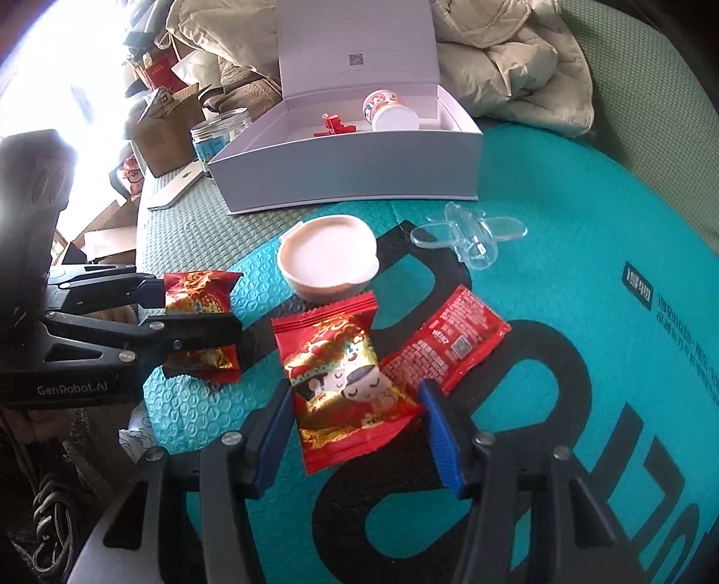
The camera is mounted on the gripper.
Is point <498, 161> less than 90 millimeters from the camera?
No
Of the two, point <226, 124> and point <563, 272>, which is closest to the camera?
Point <563, 272>
Depth-wise, point <479, 384> or point <503, 203>: which comes first?
Point <479, 384>
Range to point <391, 137> in mm?
Approximately 164 millimeters
